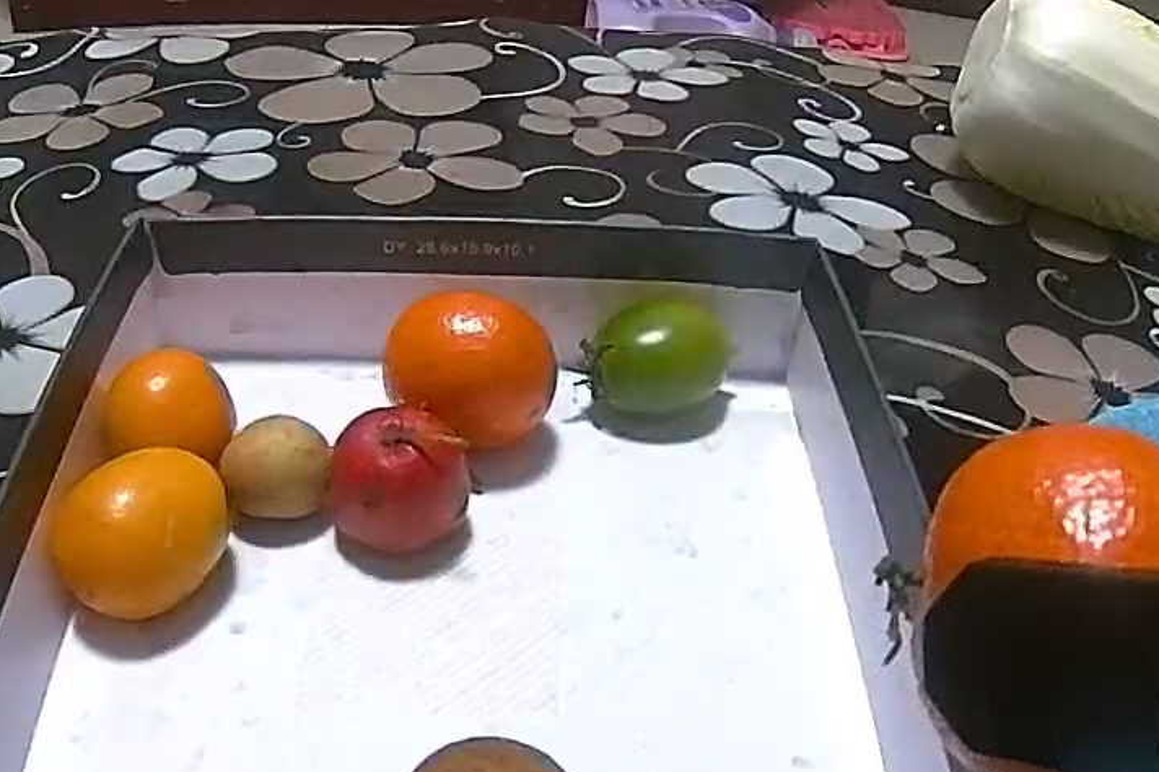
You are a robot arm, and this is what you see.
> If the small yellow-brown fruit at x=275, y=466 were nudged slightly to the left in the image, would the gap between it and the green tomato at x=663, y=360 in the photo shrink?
No.
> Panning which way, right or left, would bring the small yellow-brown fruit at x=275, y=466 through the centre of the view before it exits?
Left.
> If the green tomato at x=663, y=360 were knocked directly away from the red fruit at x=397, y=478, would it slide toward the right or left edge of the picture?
Right.
